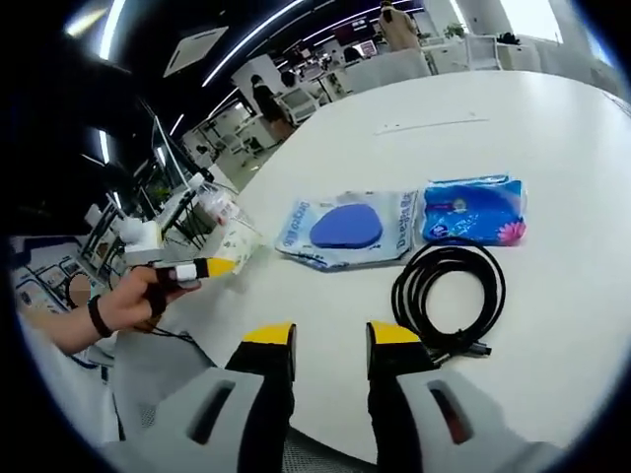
Prompt: What's the spatial distance between the surface at 430,324 and the surface at 365,254 in millimetres? Digits only.
Response: 117

Prompt: What's the spatial distance between the surface at 371,229 and the surface at 363,123 in millimetres? Digits only.
Response: 433

Prompt: What's the spatial distance between the surface at 479,307 and the surface at 248,101 in millimetres? Digits only.
Response: 5543

